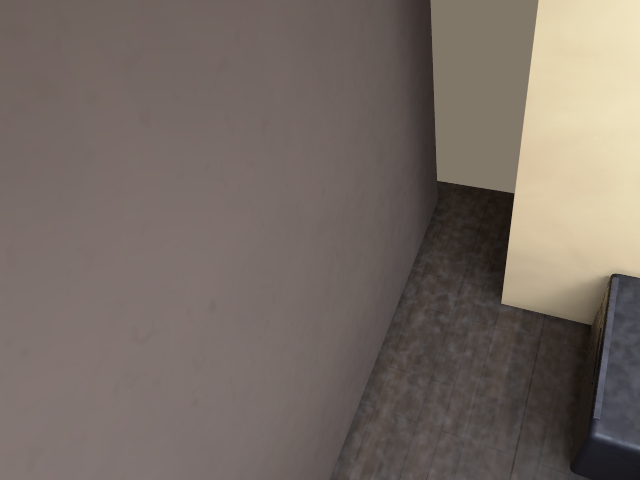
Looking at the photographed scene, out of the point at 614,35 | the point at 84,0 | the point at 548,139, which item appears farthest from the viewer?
the point at 548,139

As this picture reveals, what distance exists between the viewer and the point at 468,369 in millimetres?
2426

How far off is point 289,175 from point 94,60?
0.659 meters

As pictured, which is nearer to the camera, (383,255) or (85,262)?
(85,262)

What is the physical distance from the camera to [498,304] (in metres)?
2.598

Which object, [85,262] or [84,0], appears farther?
[85,262]

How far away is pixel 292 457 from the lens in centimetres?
180.1

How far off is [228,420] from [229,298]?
335 mm

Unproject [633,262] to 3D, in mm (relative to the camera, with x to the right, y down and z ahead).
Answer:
(1179, 85, 2037)

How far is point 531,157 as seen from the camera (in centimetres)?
184.7

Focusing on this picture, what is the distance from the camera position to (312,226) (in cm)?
156.6

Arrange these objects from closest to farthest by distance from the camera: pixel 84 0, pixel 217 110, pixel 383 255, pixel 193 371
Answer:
pixel 84 0
pixel 217 110
pixel 193 371
pixel 383 255

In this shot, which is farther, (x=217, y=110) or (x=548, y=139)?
(x=548, y=139)

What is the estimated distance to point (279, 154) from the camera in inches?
51.32

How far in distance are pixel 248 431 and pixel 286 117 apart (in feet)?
2.731

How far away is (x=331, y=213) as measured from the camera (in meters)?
1.677

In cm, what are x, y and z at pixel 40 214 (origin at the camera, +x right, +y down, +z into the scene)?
(-38.0, -3.5, 73.7)

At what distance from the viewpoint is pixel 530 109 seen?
1703 millimetres

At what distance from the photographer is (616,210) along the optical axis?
187.7 cm

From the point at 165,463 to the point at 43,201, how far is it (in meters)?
0.654

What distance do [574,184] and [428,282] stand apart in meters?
1.028

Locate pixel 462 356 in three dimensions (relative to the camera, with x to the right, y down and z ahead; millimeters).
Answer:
(650, 531, 2470)

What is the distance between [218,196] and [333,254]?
0.715 meters
